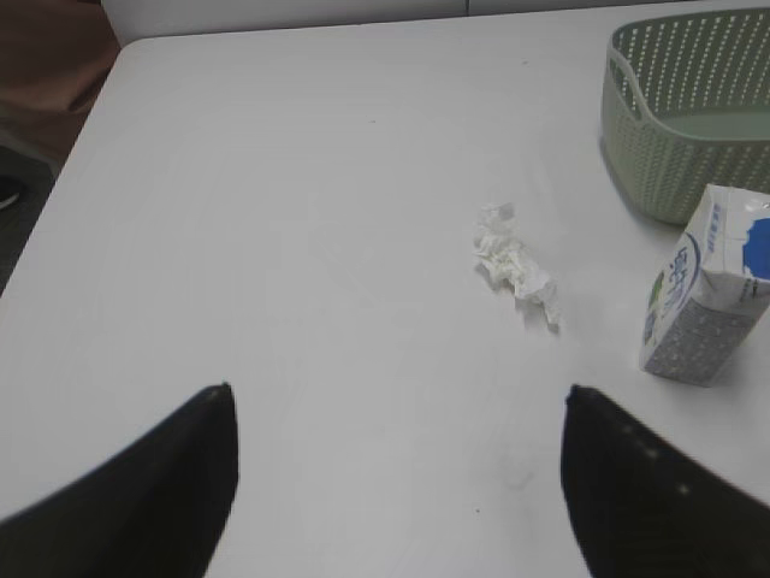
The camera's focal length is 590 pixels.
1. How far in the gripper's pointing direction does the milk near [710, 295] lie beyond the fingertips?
~17.9 cm.
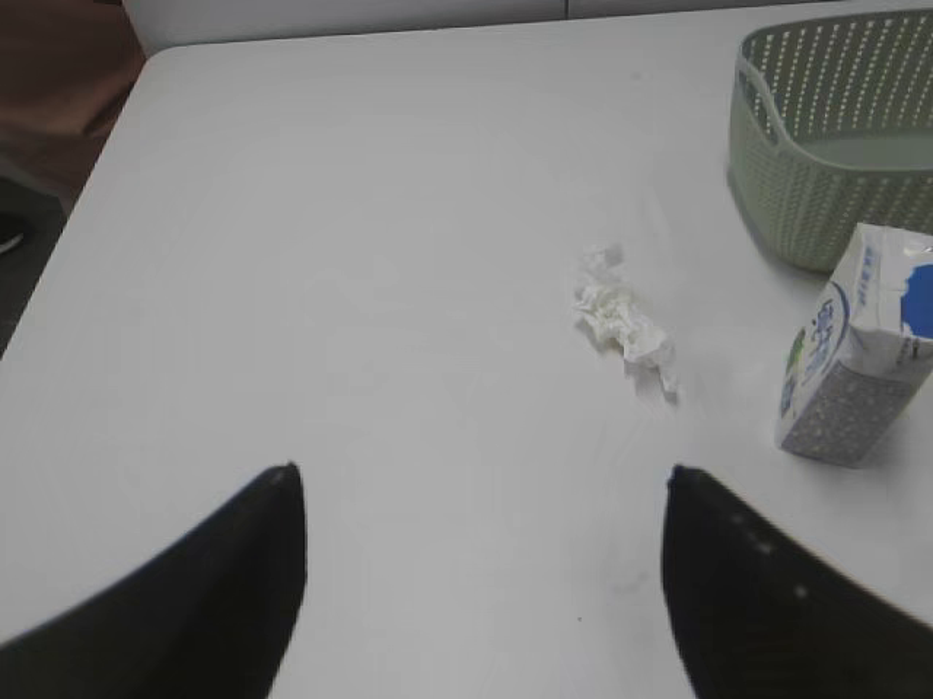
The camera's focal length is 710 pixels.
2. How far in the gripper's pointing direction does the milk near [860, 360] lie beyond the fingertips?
~17.9 cm.
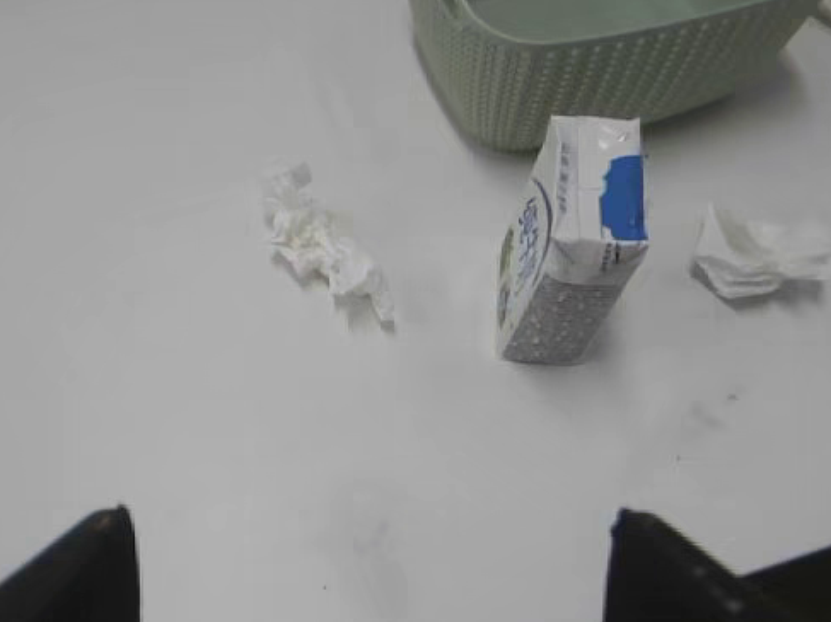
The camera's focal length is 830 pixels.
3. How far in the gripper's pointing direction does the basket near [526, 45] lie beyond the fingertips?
~31.0 cm.
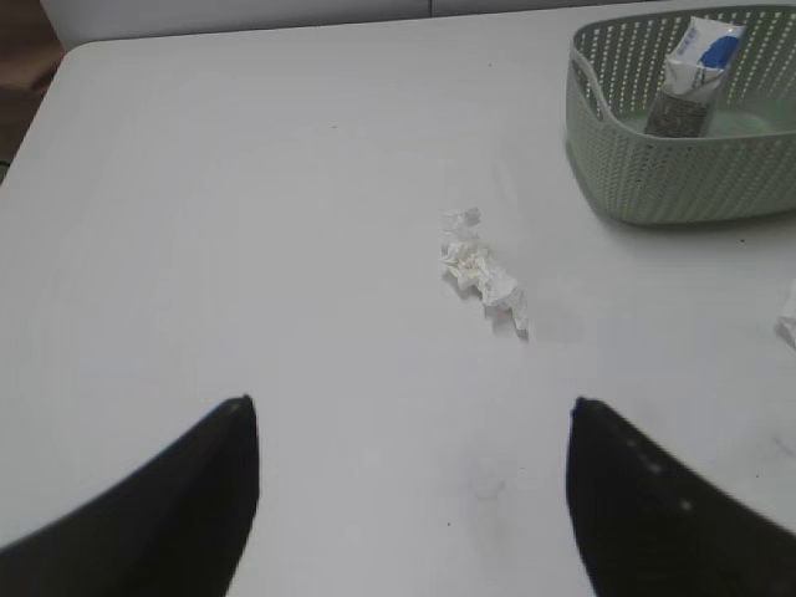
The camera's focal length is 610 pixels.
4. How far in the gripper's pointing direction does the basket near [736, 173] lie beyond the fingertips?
~30.3 cm.
